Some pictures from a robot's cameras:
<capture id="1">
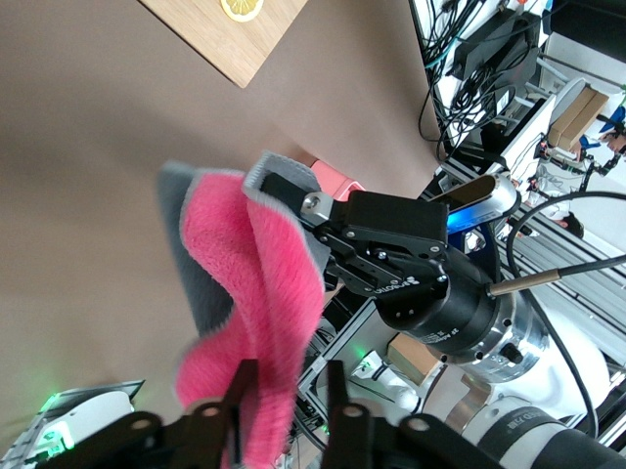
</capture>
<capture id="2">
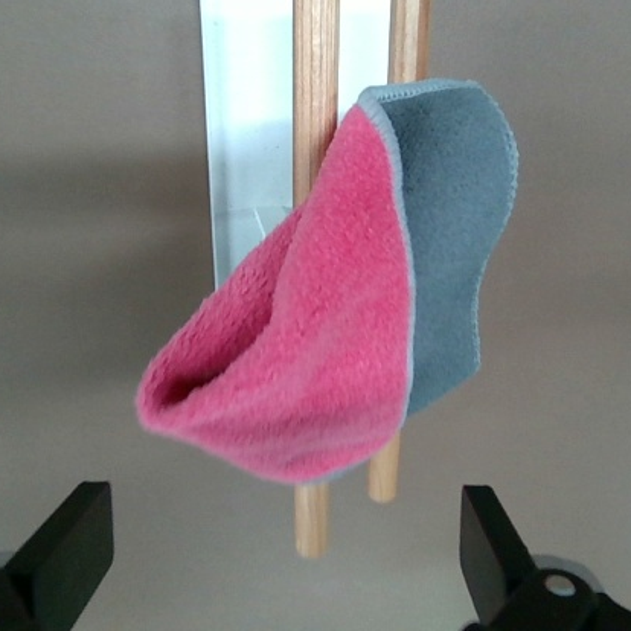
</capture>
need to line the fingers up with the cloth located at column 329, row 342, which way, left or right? Right.
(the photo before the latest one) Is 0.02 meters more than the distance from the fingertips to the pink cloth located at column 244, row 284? No.
